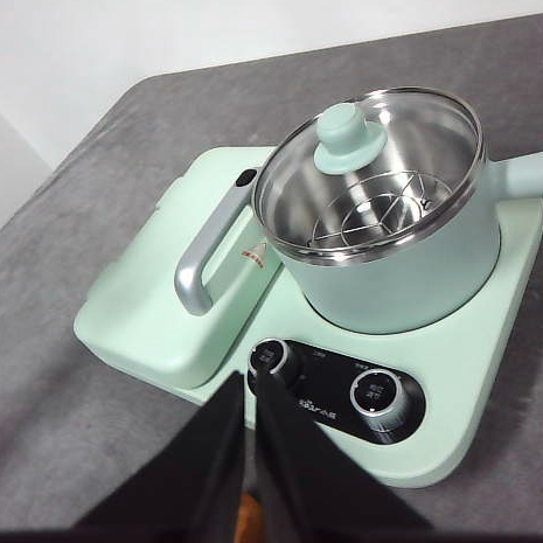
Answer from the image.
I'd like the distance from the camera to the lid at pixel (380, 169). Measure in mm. 356 mm
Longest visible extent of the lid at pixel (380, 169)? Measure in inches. 6.0 in
